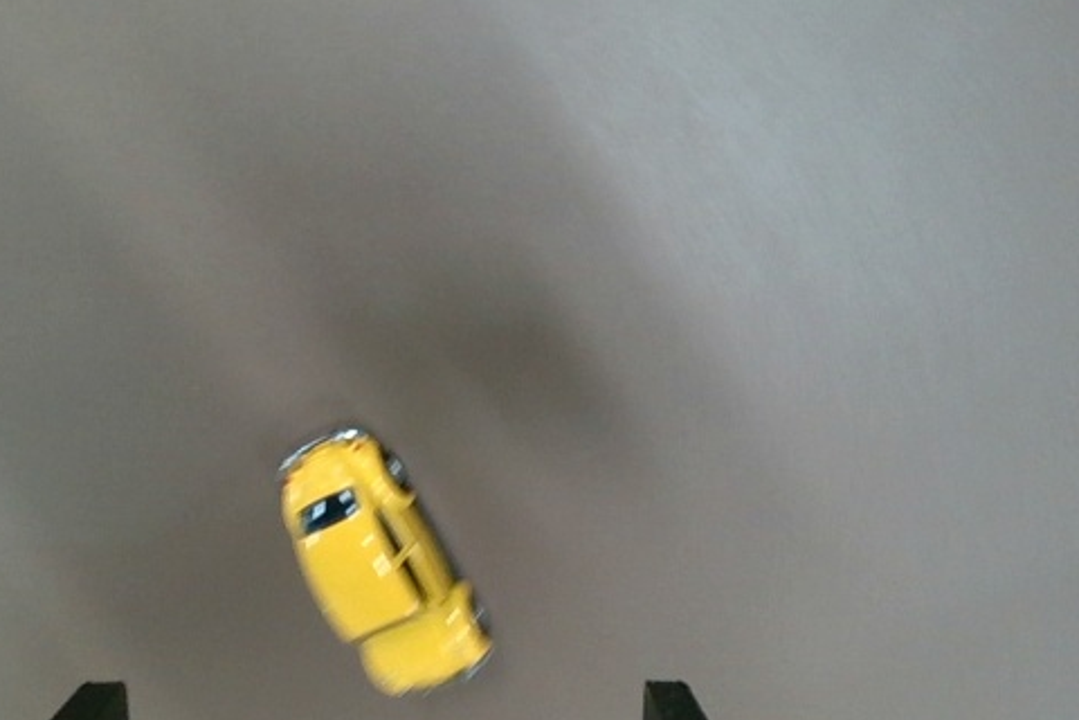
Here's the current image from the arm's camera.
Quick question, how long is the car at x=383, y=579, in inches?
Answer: 4.2
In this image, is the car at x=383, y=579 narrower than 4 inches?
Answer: Yes
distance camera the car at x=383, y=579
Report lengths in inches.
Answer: 12.5
